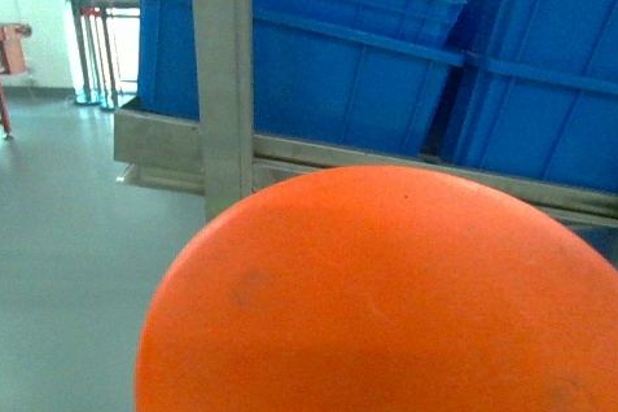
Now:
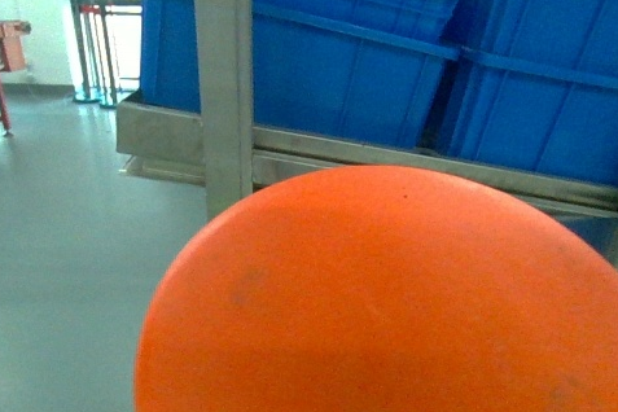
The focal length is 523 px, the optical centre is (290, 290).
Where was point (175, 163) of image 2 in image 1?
[174, 172]
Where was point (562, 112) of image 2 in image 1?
[570, 119]
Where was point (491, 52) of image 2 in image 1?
[497, 58]
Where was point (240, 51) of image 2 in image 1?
[240, 58]
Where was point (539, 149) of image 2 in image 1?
[546, 157]
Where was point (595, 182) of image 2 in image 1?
[604, 190]
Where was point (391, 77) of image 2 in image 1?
[395, 83]
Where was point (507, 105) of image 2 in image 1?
[513, 112]
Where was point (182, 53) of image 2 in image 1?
[180, 60]
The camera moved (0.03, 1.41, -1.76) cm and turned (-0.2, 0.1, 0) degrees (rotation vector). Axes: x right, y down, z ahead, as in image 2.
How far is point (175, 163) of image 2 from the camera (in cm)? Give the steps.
Match in image 1: (174, 172)
Lens distortion: small
With the camera's turn undone = (174, 172) rotated by (0.2, -0.1, 0) degrees = (173, 170)
Parallax in y = 170 - 163 = 7 px, too small to triangulate
Estimated depth: about 76.0 cm
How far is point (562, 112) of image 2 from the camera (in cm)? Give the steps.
Match in image 1: (570, 119)
Lens distortion: small
With the camera's turn undone = (570, 119) rotated by (0.2, -0.1, 0) degrees = (569, 117)
Parallax in x = 569 - 562 = 7 px, too small to triangulate
Estimated depth: about 75.8 cm
